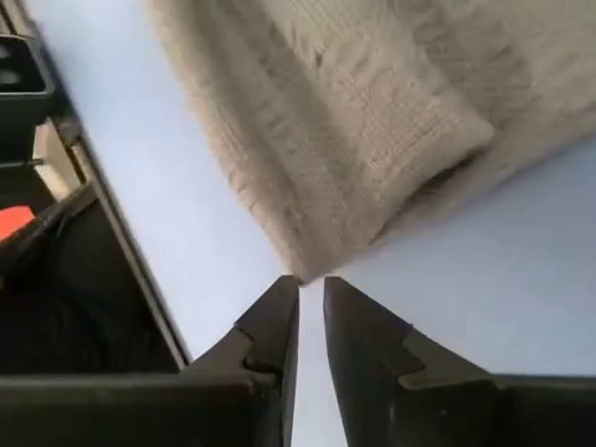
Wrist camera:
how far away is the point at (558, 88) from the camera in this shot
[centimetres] 10.1 cm
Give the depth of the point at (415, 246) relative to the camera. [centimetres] 13.2 cm
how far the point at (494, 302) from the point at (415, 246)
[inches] 1.1 in
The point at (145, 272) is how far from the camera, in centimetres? 23.8 cm
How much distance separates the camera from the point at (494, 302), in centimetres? 11.9 cm
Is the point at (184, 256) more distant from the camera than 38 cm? No
